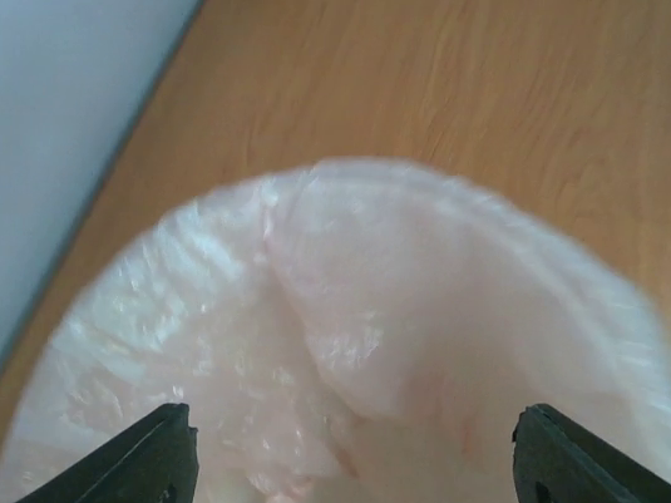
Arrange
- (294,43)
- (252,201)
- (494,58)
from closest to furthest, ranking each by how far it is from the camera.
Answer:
(252,201) < (494,58) < (294,43)

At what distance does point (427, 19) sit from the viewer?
59.6 cm

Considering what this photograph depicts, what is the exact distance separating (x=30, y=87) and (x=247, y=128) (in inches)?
9.39

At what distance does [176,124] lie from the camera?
63.5cm

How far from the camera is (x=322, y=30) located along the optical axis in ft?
2.081

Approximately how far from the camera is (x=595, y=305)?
0.165 meters

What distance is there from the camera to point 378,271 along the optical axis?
219 mm

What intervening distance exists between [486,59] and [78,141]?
50.1 centimetres

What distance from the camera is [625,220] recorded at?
0.440 metres

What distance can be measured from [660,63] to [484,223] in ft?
1.516

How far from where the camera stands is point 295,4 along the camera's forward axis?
0.668 meters

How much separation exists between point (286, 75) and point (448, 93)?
206 mm

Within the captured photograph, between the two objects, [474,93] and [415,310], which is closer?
[415,310]

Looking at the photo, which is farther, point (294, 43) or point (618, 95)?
point (294, 43)

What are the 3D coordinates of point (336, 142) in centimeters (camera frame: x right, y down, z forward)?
(0.2, -12.3, 55.8)

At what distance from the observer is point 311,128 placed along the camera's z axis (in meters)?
0.576

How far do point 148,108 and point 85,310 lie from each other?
529 millimetres

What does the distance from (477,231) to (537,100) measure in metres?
0.401

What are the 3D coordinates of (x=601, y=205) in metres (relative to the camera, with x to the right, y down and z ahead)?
(0.250, -0.044, 0.451)

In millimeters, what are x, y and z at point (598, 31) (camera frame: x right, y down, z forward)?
(288, -240, 526)

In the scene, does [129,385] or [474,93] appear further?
[474,93]

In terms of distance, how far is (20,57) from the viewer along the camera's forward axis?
533 mm

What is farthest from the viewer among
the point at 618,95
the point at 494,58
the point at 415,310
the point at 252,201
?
the point at 494,58
